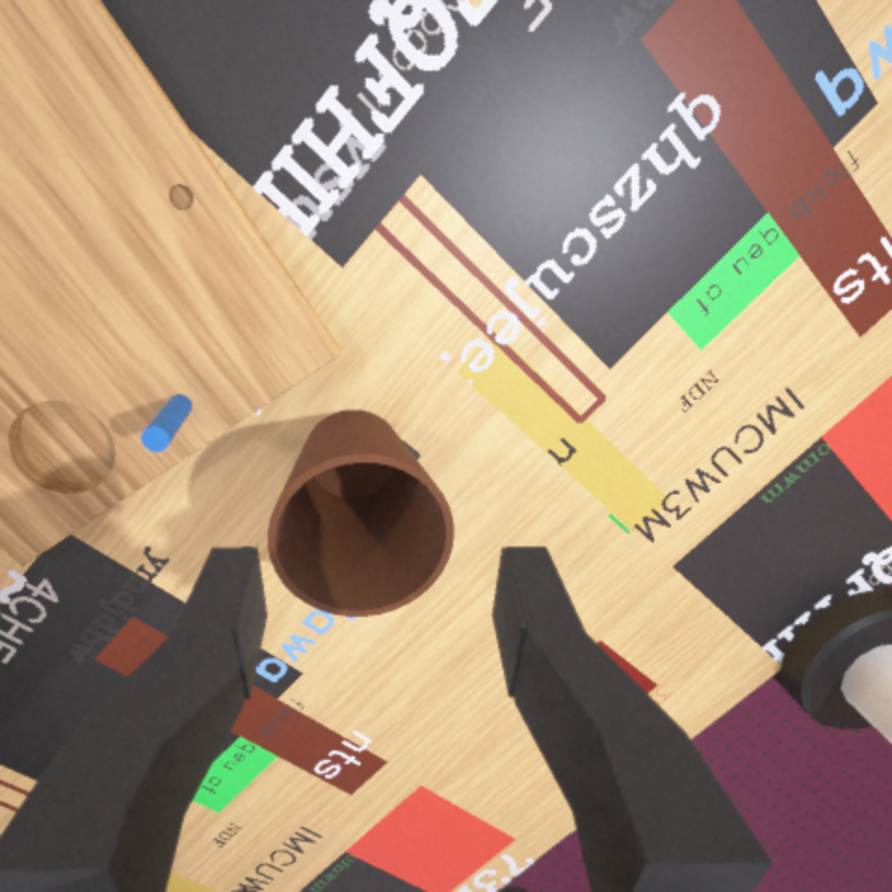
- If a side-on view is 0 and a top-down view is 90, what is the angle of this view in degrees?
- 65 degrees
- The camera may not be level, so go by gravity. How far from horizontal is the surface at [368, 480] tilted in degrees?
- 1 degree
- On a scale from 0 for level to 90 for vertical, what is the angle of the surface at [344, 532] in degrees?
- 82 degrees
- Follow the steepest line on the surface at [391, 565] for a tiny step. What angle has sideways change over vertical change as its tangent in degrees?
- 8 degrees
